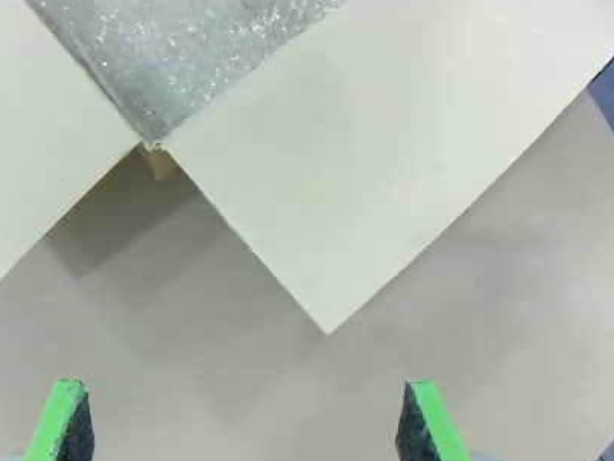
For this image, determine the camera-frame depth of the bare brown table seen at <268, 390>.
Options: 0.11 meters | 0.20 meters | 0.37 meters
0.37 meters
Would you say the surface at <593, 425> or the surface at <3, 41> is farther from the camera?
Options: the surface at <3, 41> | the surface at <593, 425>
the surface at <593, 425>
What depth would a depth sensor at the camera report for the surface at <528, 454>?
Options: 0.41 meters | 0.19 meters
0.41 meters
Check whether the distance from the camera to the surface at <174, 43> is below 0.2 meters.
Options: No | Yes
No
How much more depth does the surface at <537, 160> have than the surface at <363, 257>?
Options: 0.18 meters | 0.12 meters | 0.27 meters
0.18 meters
